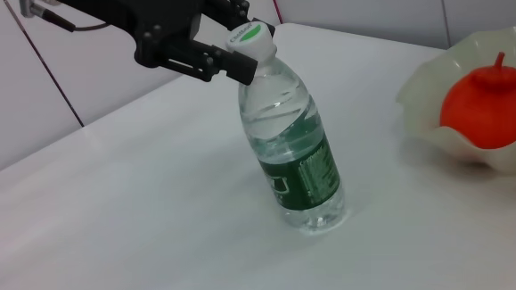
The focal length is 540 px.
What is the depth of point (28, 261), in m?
0.592
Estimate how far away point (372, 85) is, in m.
0.670
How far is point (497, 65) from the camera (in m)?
0.444
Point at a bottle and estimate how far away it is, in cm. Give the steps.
Position in the image: (282, 122)
Endpoints: (242, 26), (326, 230)
Size in pixels = √((326 - 242)² + (230 - 26)²) = 221 px
Physical size ≈ 18.2 cm
Depth = focal length · physical size / size in pixels = 540 · 18.2 / 221 = 44.5 cm
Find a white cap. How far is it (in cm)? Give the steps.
Position in the image: (250, 39)
Endpoints: (241, 25), (259, 62)
Size in pixels = √((259 - 241)² + (62 - 25)²) = 41 px
Physical size ≈ 3.0 cm
Depth = focal length · physical size / size in pixels = 540 · 3.0 / 41 = 39.5 cm
